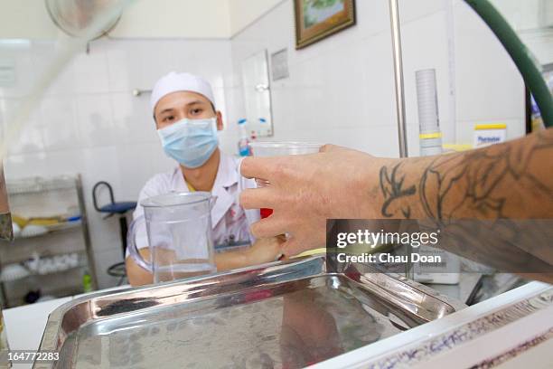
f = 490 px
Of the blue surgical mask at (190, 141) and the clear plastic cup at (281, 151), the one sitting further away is the blue surgical mask.
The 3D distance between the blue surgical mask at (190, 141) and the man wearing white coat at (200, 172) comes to 0.4 ft.
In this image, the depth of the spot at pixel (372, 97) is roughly 4.6 ft.
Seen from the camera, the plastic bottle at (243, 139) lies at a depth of 7.2 ft.
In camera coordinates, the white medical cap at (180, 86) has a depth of 4.4 ft.
